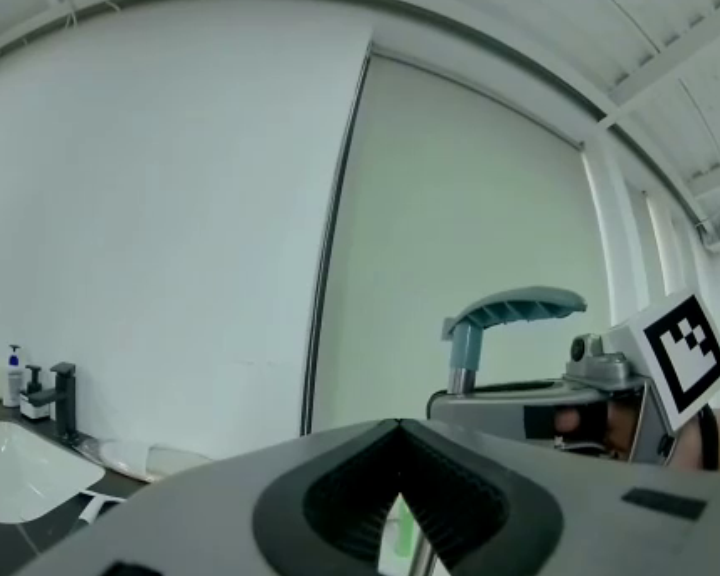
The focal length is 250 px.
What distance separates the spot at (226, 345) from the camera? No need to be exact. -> about 57 cm
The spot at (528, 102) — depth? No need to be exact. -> about 126 cm
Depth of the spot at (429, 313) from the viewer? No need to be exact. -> about 89 cm
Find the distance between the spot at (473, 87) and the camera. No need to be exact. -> about 123 cm
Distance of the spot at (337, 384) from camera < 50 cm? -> nope
